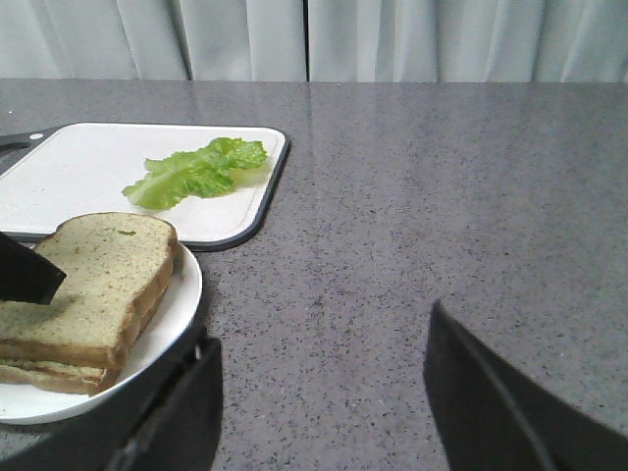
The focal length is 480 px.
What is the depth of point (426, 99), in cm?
70.3
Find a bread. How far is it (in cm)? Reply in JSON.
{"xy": [114, 255], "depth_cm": 36.7}
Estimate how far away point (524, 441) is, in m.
0.066
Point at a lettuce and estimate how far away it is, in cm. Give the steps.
Location: (199, 172)
Edge pixels: (124, 195), (265, 153)
Apparent size = sqrt((265 - 124)^2 + (195 - 153)^2) = 147 px
True size ≈ 14.9 cm
Depth = focal length * true size / apparent size = 480 * 14.9 / 147 = 48.7 cm
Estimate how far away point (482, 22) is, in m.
0.707
